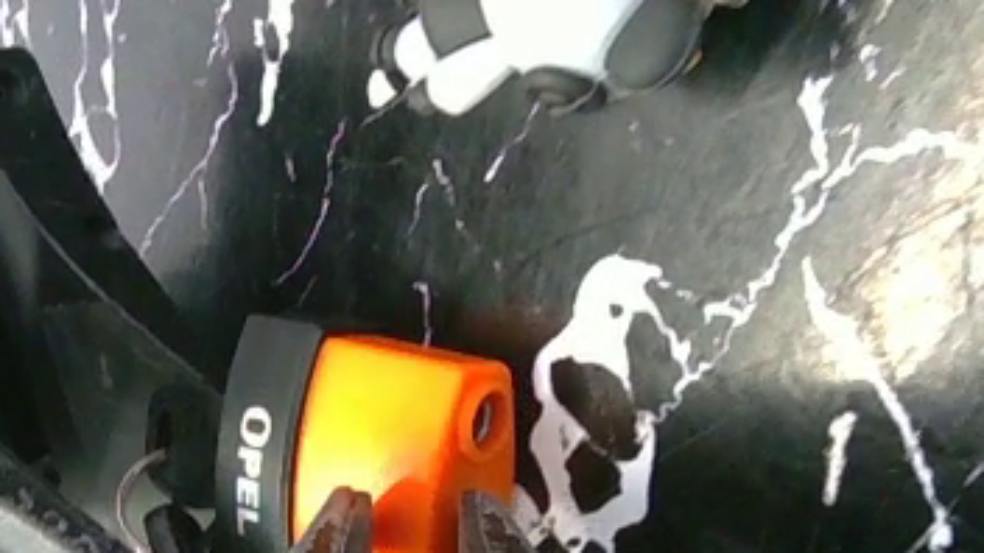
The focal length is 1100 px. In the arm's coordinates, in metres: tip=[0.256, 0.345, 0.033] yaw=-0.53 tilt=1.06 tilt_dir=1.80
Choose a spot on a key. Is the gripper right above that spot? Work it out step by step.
Key: pixel (375, 448)
Where the gripper would land: (414, 503)
Offset right in the image ≈ -0.005 m
Offset up in the image ≈ 0.008 m
Image right, in the arm's axes = (cos(yaw), sin(yaw)) = (cos(-0.53), sin(-0.53)) = (0.863, -0.506)
Image up, in the arm's axes = (-sin(yaw), cos(yaw)) = (0.506, 0.863)
Move = offset right × image right + offset up × image up = -0.005 × (0.863, -0.506) + 0.008 × (0.506, 0.863) = (0.000, 0.009) m
Goal = tip + move = (0.256, 0.345) + (0.000, 0.009) = (0.256, 0.354) m
Distance to move = √(0.000² + 0.009²) = 0.009 m
Lined up (within 0.02 m)? 0.009 < 0.02, so yes
